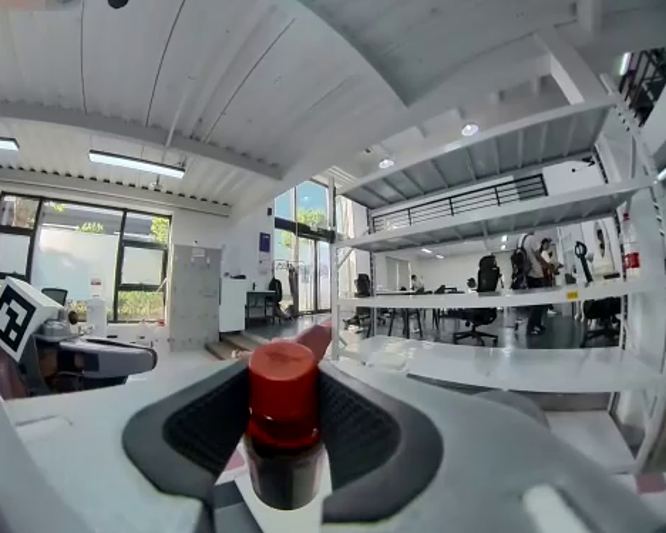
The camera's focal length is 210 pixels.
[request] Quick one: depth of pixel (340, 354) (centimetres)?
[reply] 154.7 centimetres
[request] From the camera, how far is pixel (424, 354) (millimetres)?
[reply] 1446 millimetres
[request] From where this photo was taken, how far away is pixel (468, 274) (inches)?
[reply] 340.0 inches
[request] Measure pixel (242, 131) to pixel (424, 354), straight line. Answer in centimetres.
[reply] 279.0 centimetres
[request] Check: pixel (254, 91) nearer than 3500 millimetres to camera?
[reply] yes
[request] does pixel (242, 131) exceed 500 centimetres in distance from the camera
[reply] no
